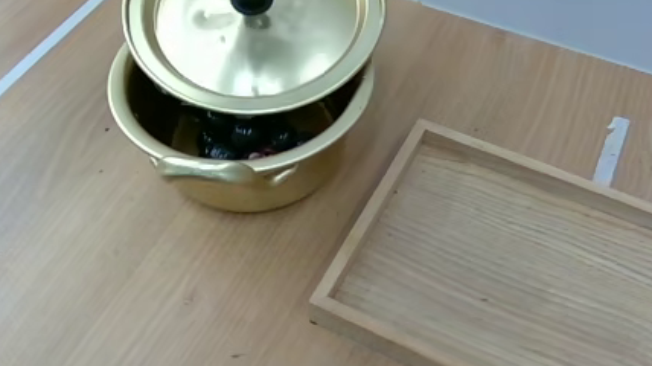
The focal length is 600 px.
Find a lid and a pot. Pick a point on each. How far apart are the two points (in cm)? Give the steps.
Lid: pixel (252, 6), depth: about 36.2 cm
Pot: pixel (241, 174), depth: about 32.3 cm
Gap in the image plane: about 10.8 cm
Depth gap = 36.2 - 32.3 = 3.9 cm
Straight-line distance = sqrt(gap in the image plane^2 + depth gap^2) = sqrt(10.8^2 + 3.9^2) = 11.5 cm
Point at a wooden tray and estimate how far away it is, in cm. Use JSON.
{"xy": [568, 285], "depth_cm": 35.8}
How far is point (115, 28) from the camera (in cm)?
50.2
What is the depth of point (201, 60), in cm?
36.0
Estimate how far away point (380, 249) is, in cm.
37.4
